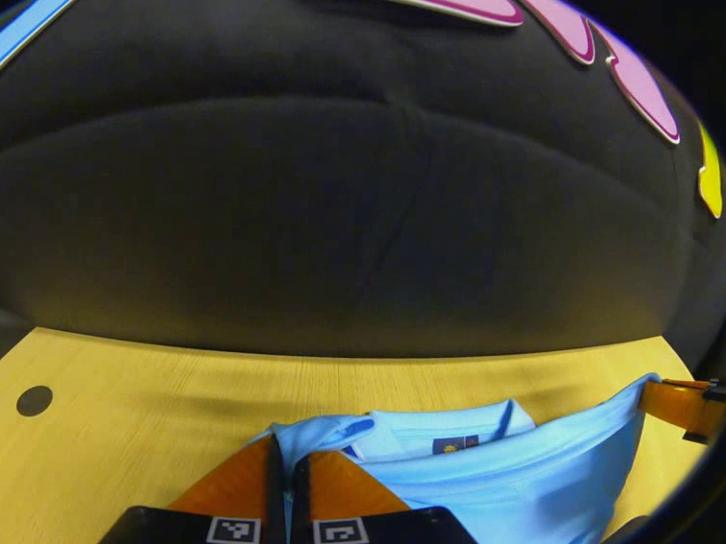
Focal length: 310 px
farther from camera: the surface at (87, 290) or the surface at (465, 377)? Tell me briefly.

The surface at (465, 377) is further.

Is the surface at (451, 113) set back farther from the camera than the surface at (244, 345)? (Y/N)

N.

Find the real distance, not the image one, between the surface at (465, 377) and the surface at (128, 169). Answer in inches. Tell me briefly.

Best guess: 13.9 inches.

